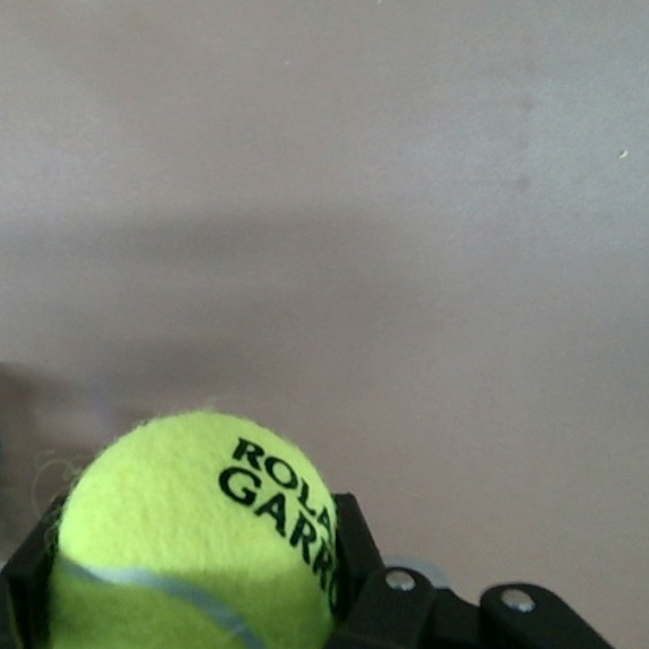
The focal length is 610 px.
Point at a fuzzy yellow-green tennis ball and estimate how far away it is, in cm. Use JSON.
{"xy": [197, 553], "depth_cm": 10.6}
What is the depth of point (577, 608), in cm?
40.3
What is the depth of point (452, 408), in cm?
40.1
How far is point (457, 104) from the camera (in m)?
0.372
